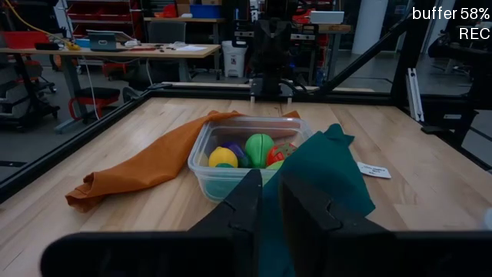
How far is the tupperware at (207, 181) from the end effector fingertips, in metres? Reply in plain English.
Right now, the tupperware at (207, 181) is 0.205 meters from the gripper tips.
